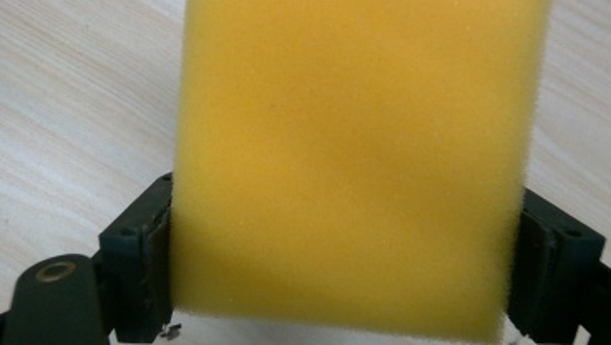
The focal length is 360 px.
In camera coordinates, point (249, 302) has a depth of 0.075 m.
The camera sees point (205, 214) at a depth of 0.072 m.
The estimated depth of point (266, 118) from the camera is 0.069 m.
From point (266, 118) to point (465, 332) it is 0.059 m.
